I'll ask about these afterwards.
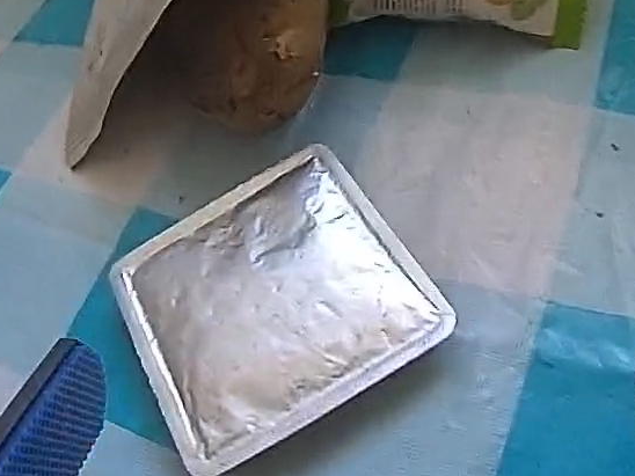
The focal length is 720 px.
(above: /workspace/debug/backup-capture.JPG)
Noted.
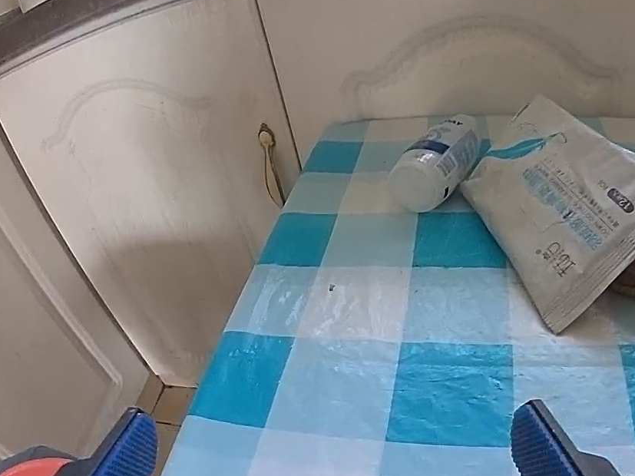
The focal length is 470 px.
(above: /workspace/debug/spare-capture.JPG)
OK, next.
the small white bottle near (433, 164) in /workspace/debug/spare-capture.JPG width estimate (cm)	4
